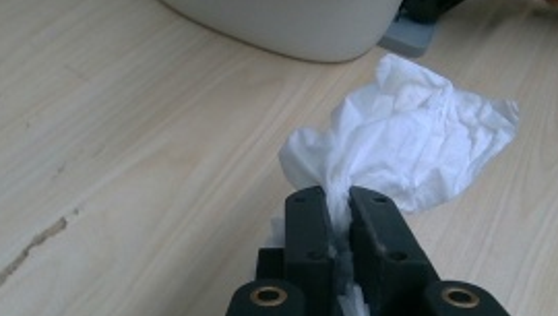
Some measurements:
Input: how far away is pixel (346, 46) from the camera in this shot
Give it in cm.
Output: The camera is 28.5 cm from pixel (346, 46).
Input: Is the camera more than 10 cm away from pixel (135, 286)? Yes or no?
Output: yes
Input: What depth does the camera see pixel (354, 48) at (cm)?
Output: I'd say 29.0 cm.
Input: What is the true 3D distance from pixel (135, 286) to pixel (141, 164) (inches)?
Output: The distance is about 2.6 in.
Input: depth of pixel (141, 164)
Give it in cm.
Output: 23.6 cm, roughly.
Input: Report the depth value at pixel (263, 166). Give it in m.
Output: Close to 0.247 m.
